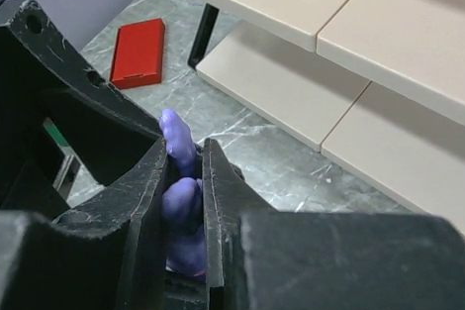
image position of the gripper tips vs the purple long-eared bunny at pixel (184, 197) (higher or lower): higher
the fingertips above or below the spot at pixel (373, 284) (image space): above
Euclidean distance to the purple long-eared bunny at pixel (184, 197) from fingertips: 35 mm
